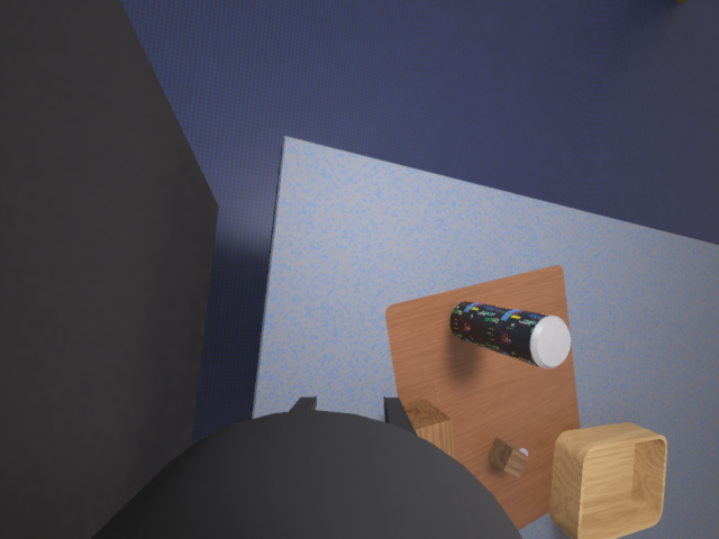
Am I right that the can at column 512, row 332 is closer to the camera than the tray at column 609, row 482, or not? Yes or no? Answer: yes
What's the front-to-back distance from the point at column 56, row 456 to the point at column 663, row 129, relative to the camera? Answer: about 57 in
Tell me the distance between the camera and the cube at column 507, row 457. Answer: about 17 in
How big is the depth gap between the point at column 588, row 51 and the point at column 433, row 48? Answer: about 11 in
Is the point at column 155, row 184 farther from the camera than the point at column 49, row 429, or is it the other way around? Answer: the point at column 155, row 184
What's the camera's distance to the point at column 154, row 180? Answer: about 12 in
